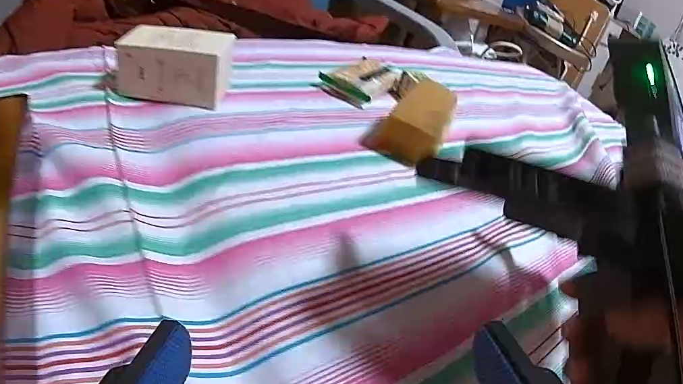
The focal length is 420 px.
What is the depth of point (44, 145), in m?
0.24
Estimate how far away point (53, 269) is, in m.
0.18
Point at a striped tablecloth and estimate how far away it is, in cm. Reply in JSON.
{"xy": [273, 250], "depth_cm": 23.6}
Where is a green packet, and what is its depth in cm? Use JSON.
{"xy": [356, 78], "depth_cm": 42.4}
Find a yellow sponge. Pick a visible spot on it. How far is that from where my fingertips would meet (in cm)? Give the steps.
Where the fingertips would meet: at (329, 316), depth ≈ 13.1 cm
Yellow sponge: at (414, 125), depth ≈ 33.5 cm
Ahead = object depth - fingertip depth = 33.5 - 13.1 = 20.4 cm
Right of the fingertips ≈ 7.0 cm
Down from the fingertips ≈ -10.3 cm
Total distance = sqrt(ahead^2 + right^2 + down^2) = sqrt(20.4^2 + 7.0^2 + (-10.3)^2) = 23.9 cm
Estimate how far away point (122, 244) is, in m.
0.21
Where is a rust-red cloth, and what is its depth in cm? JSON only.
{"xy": [179, 4], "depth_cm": 53.6}
